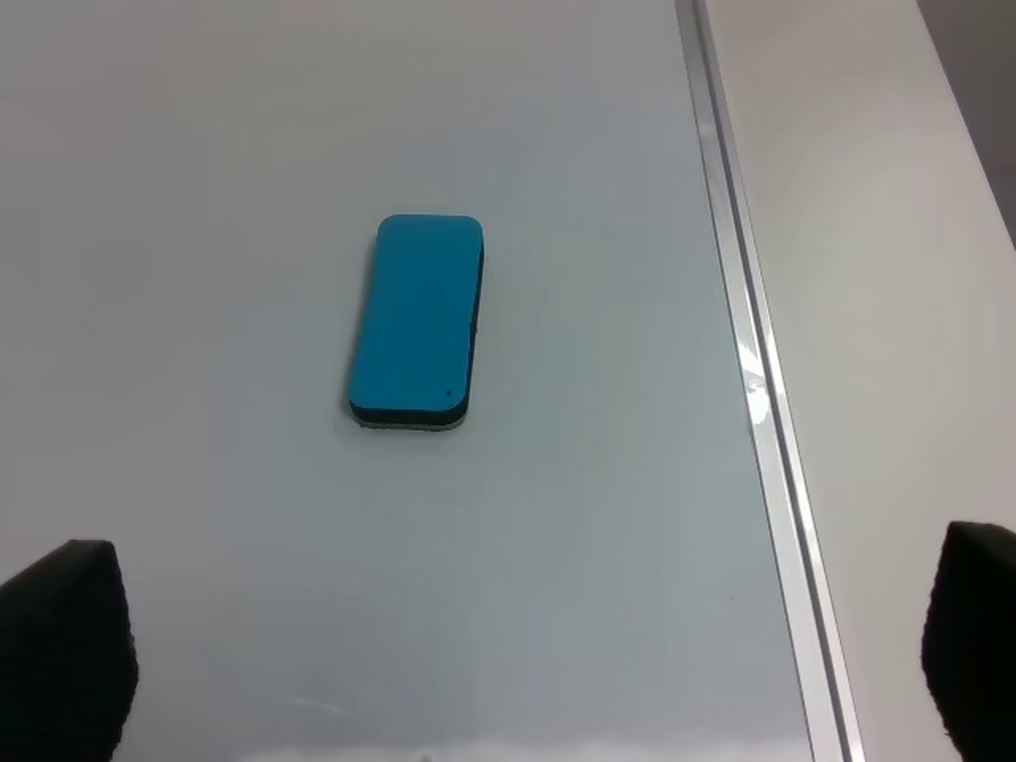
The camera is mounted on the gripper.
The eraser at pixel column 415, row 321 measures 5.2 cm across.
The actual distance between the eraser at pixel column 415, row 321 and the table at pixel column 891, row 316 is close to 22.4 cm.
